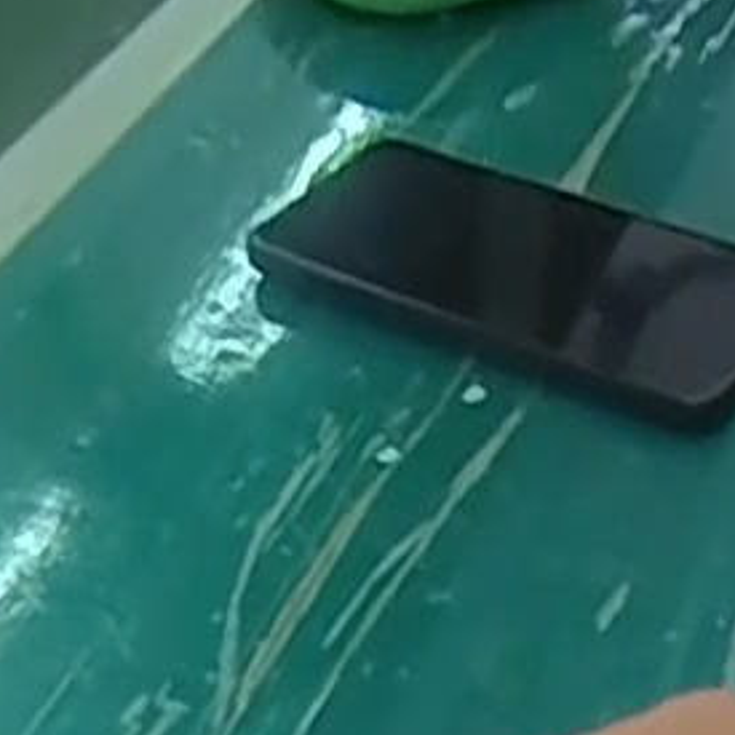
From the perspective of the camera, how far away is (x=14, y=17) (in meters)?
0.761

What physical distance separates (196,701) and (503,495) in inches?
3.92

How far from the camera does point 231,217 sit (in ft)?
1.840

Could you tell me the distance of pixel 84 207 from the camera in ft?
1.918

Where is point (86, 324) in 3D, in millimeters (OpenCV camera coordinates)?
(-86, -13, 521)

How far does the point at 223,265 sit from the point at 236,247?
0.037ft

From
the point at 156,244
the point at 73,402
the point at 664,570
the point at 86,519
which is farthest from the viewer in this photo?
the point at 156,244

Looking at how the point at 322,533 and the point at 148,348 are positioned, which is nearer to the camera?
the point at 322,533

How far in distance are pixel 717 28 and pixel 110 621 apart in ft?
1.198

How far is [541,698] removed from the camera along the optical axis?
0.374 m

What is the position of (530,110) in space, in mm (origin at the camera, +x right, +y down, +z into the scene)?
(59, -93, 603)

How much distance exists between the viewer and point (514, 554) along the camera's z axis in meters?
0.411

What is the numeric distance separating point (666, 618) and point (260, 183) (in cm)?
25.2

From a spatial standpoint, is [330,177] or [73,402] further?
[330,177]

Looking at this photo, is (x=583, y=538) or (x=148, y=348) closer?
(x=583, y=538)

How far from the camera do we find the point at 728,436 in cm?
44.2

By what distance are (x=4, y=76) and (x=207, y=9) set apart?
89mm

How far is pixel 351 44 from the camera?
68.0cm

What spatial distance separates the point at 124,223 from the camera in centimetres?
56.8

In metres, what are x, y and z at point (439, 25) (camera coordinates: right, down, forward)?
(0.030, -0.137, 0.676)

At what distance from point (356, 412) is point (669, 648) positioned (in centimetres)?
12.7

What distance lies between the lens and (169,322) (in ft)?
1.680

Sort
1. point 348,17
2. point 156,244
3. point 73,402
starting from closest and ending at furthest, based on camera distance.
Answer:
point 73,402 → point 156,244 → point 348,17
